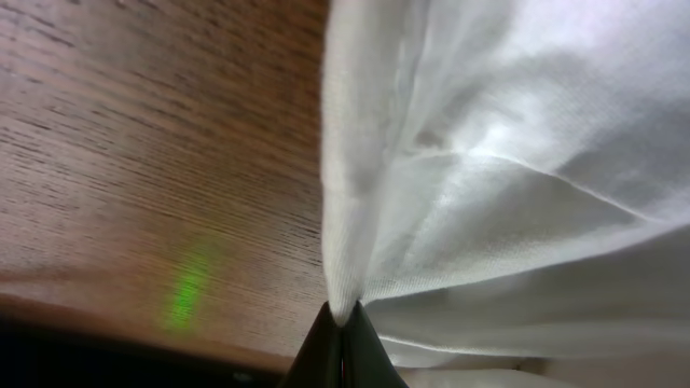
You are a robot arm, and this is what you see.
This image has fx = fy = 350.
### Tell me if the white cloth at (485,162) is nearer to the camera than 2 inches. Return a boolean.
false

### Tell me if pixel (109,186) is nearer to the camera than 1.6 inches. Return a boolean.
false

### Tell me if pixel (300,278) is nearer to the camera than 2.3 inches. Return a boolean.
false

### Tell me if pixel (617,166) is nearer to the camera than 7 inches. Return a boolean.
true

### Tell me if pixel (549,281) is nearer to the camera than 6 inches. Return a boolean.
true

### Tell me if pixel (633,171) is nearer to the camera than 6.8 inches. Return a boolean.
true

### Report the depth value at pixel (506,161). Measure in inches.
2.9 inches

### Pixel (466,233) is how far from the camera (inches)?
3.5 inches

